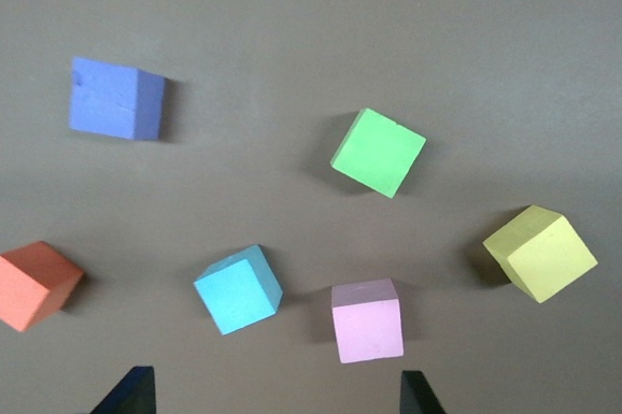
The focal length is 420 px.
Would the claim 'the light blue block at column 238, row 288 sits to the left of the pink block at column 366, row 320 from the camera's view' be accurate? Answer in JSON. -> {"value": "yes"}
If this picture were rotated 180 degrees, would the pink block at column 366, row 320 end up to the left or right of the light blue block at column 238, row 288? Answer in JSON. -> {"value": "left"}
